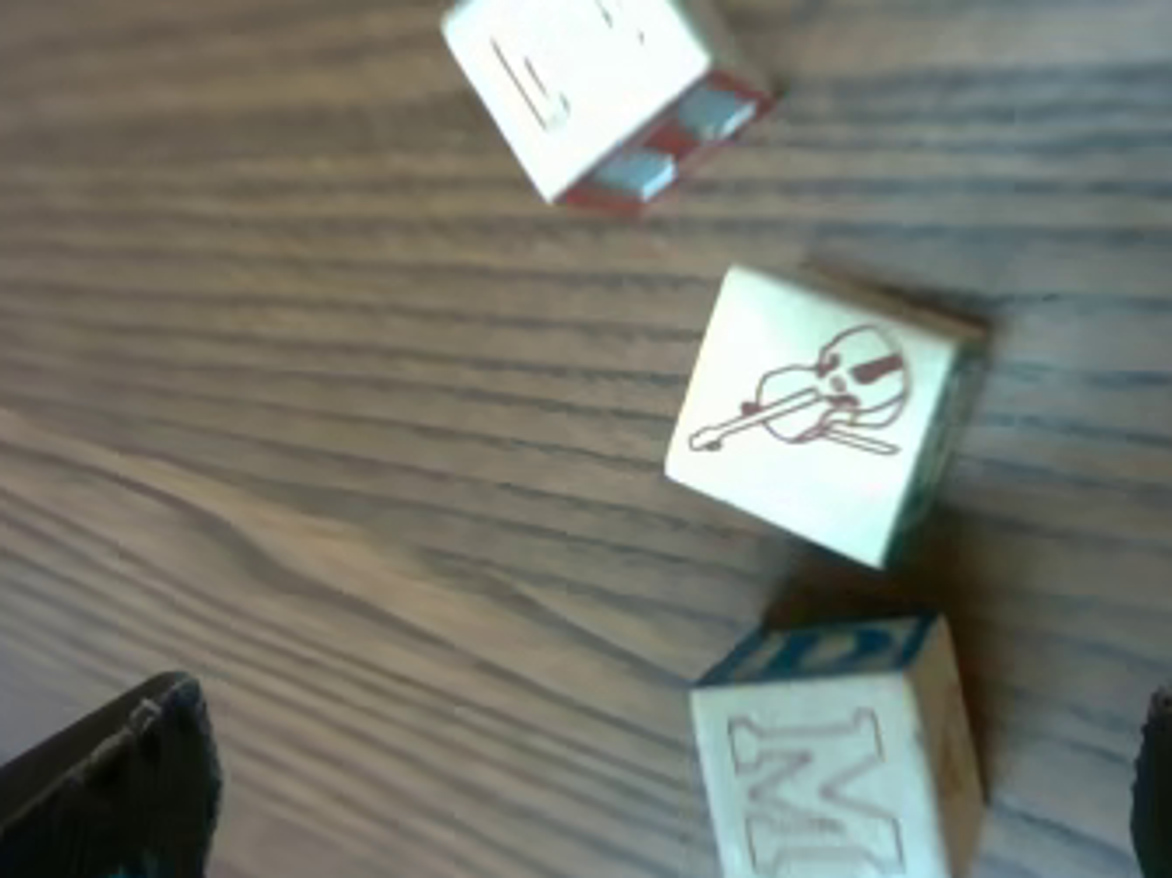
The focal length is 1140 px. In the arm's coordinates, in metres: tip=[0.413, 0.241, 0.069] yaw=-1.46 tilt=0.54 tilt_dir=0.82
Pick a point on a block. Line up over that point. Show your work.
Block: pixel (844, 774)
Where the gripper would land: (862, 550)
Error right in the image ≈ 0.005 m
Error up in the image ≈ -0.021 m
Image right, in the arm's axes = (cos(yaw), sin(yaw)) = (cos(-1.46), sin(-1.46)) = (0.111, -0.994)
Image up, in the arm's axes = (-sin(yaw), cos(yaw)) = (0.994, 0.111)
Move = error right * image right + error up * image up = 0.005 * (0.111, -0.994) + (-0.021) * (0.994, 0.111) = (-0.020, -0.007) m
Target = tip + move = (0.413, 0.241) + (-0.020, -0.007) = (0.393, 0.234) m
Length of the move = sqrt((-0.020)^2 + (-0.007)^2) = 0.021 m
Lined up before the move (within 0.02 m)? 0.021 >= 0.02, so no
